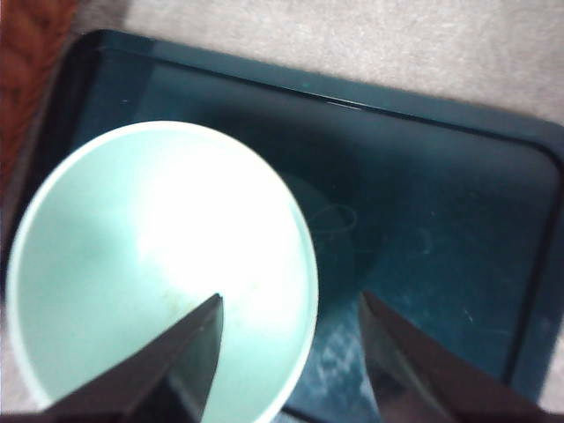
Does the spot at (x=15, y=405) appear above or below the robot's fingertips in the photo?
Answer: below
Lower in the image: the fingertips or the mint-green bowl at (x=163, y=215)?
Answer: the fingertips
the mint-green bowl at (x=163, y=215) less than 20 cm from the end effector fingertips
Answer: yes
